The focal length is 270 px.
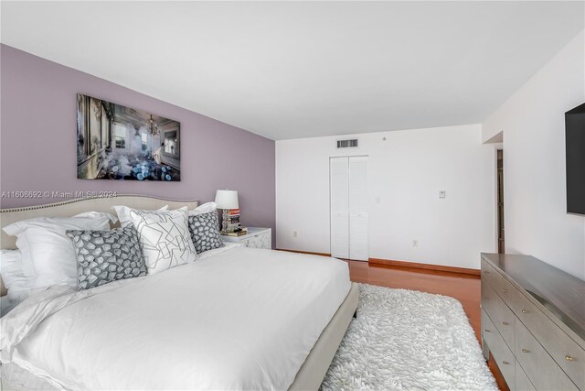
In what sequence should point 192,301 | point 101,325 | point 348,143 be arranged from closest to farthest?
1. point 101,325
2. point 192,301
3. point 348,143

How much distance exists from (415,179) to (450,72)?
2.39 meters

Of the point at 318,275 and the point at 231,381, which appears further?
the point at 318,275

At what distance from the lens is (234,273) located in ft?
6.70

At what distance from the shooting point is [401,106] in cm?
329

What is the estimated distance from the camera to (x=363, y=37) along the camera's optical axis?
1.79m

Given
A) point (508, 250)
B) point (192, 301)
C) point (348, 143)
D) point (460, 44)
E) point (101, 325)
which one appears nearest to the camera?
point (101, 325)

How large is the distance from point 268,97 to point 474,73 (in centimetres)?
197

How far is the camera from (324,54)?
2.02m

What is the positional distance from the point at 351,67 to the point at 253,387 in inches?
89.2

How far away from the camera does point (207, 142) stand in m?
3.73

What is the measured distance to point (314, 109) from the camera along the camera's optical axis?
3.41 metres

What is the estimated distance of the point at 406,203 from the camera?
456 cm

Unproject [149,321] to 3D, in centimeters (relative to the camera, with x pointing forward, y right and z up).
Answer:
(131, -70, -62)

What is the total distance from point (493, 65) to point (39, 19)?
3236 mm

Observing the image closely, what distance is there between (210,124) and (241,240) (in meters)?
1.70

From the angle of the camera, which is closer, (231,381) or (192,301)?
(231,381)

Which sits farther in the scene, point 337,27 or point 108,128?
point 108,128

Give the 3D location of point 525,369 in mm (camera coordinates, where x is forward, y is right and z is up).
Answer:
(1433, 1247, -931)

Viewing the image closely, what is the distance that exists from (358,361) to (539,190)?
6.57 ft

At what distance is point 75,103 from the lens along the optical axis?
2.27m

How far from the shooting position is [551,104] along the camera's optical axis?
6.61 ft

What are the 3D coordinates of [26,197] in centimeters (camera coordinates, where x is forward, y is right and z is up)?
(200, -199, -1)
